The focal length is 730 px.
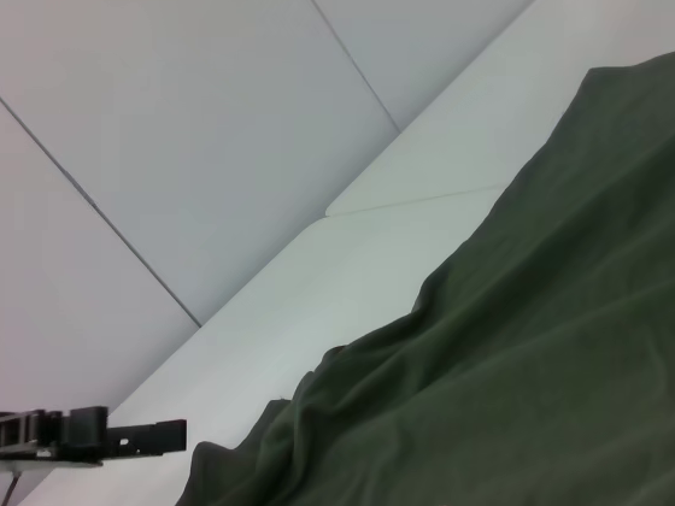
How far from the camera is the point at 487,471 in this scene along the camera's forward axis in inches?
13.68

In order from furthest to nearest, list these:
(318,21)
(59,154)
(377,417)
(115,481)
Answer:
1. (318,21)
2. (59,154)
3. (115,481)
4. (377,417)

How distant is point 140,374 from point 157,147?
0.859 ft

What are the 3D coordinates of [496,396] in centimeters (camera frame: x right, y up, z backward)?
(8.4, -7.7, -39.0)

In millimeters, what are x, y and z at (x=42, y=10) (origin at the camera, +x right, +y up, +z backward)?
(-312, 258, -783)

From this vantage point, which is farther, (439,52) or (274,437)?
(439,52)

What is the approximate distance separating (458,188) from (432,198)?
3.3 cm

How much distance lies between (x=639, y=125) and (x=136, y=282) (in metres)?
0.557

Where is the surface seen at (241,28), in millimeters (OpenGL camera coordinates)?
(-117, 274, -896)

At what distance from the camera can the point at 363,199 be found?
2.810ft

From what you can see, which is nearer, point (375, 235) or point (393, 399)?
point (393, 399)

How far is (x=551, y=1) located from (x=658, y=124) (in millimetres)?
585

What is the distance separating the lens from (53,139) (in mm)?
794

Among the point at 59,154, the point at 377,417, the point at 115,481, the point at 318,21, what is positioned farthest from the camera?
the point at 318,21

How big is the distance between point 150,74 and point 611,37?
0.505m

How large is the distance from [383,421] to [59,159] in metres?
0.532

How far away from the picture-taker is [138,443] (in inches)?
16.95

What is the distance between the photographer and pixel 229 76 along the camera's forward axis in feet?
2.919

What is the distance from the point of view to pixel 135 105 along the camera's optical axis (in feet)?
2.742

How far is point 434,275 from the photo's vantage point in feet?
1.763

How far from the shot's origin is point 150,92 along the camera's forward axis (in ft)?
2.766

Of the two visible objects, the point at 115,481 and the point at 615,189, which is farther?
the point at 115,481

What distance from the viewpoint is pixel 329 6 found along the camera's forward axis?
3.128 feet
